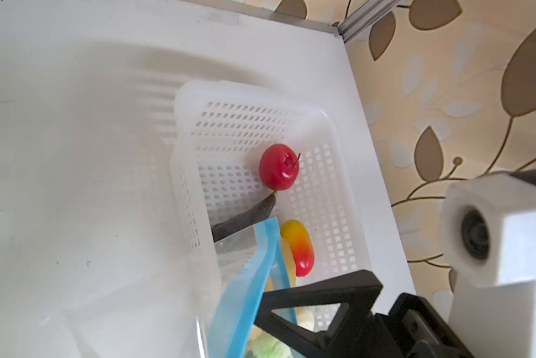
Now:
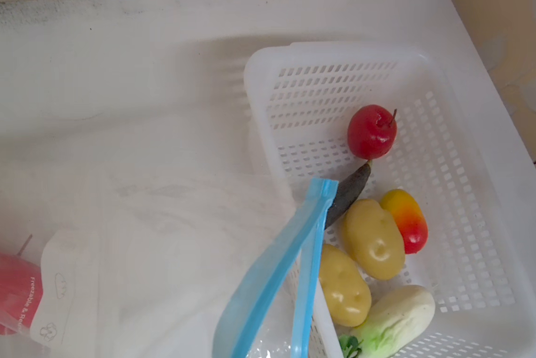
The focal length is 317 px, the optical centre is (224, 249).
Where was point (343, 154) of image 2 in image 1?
[254, 182]
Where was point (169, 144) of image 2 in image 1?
[87, 148]
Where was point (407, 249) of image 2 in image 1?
[298, 272]
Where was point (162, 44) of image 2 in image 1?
[87, 39]
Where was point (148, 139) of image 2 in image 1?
[63, 140]
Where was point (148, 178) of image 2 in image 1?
[61, 181]
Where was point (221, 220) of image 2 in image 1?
[137, 233]
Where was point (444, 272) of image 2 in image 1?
hidden
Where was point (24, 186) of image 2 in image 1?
out of view
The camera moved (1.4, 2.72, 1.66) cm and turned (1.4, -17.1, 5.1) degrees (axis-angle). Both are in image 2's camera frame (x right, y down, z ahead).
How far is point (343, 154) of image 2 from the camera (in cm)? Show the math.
Same point in image 1: (254, 182)
Lens distortion: small, but non-square pixels can throw off triangulation
Depth ≈ 43.1 cm
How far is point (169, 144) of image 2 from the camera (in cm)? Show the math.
Same point in image 1: (87, 148)
Lens distortion: small, but non-square pixels can throw off triangulation
Depth ≈ 36.7 cm
